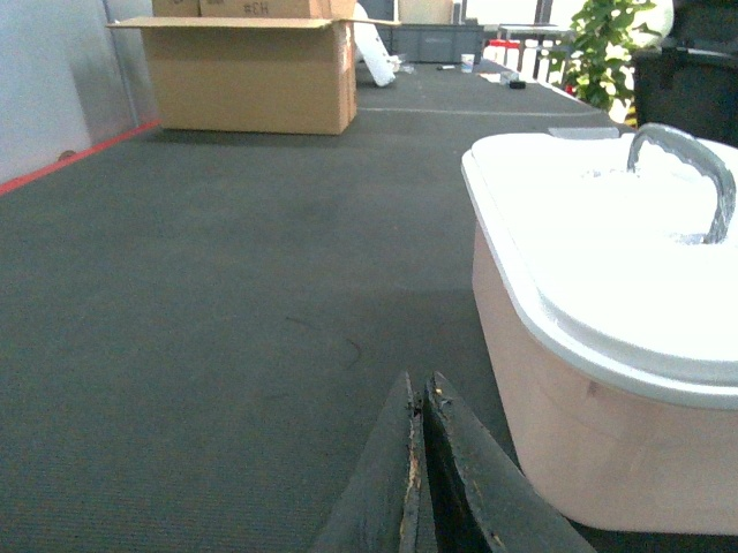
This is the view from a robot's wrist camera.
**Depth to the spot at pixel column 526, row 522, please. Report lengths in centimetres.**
About 6.1 cm

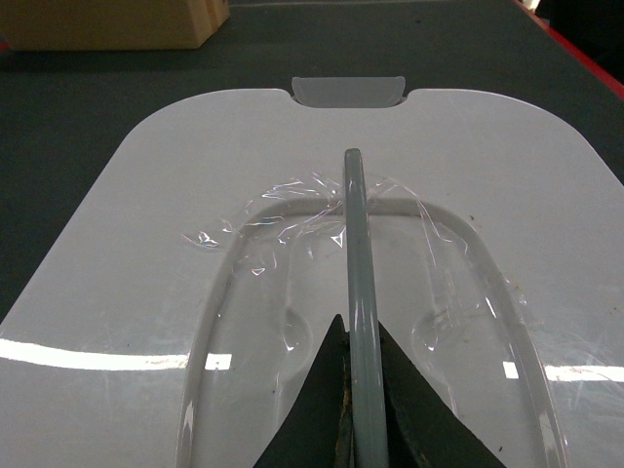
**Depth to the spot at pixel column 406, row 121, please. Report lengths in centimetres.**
About 19.8 cm

